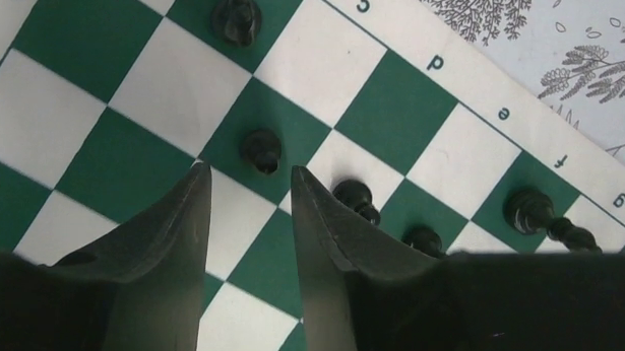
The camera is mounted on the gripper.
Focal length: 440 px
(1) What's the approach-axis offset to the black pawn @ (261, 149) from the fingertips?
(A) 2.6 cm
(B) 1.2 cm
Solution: (B) 1.2 cm
